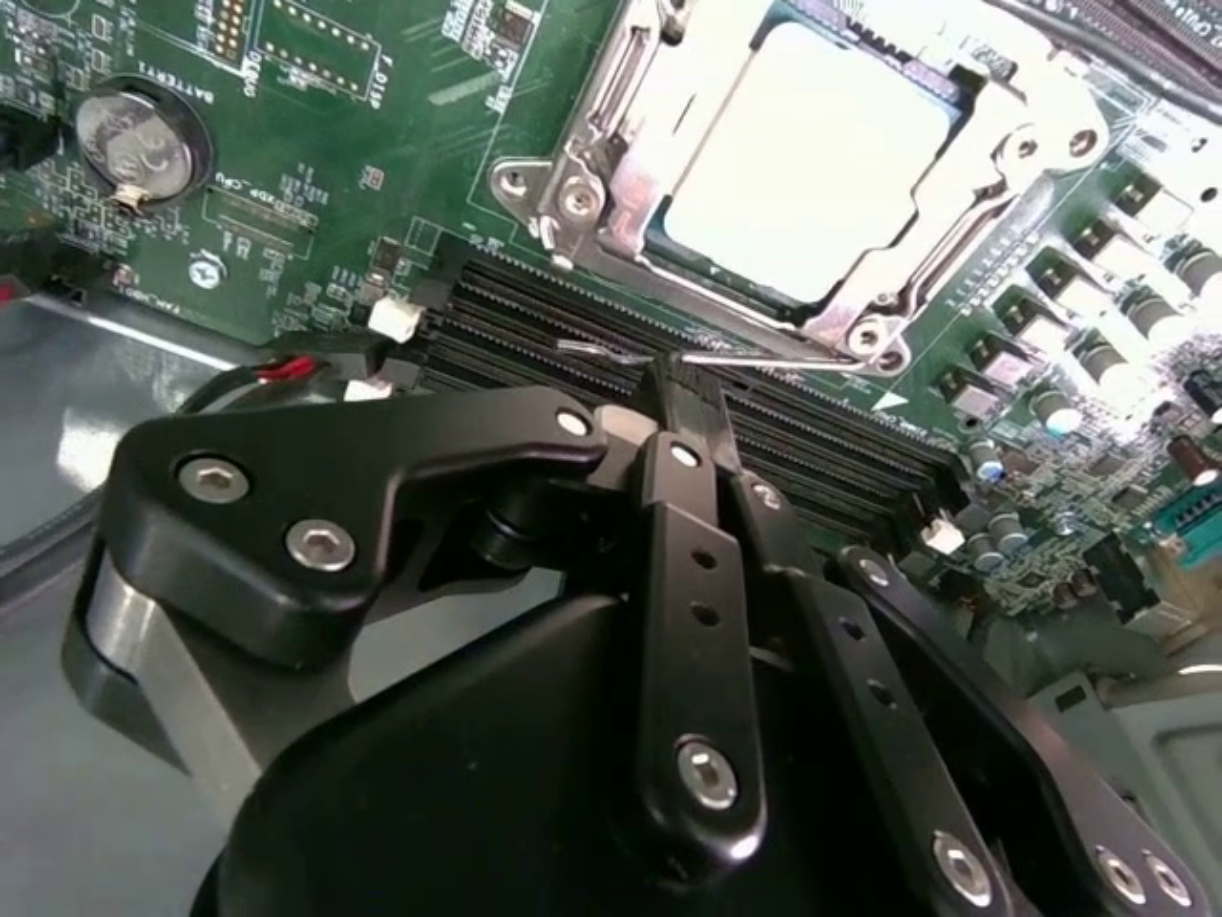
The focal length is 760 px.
**Question:** Taking depth into account, what's the distance between the steel cpu cover @ (615, 119) and the coin battery @ (140, 140), in millimeters?
**Answer:** 88

**Question:** The coin battery: how wide, in millimeters?
**Answer:** 23

**Question:** What depth does the camera see the coin battery at, in millimeters?
**Answer:** 138

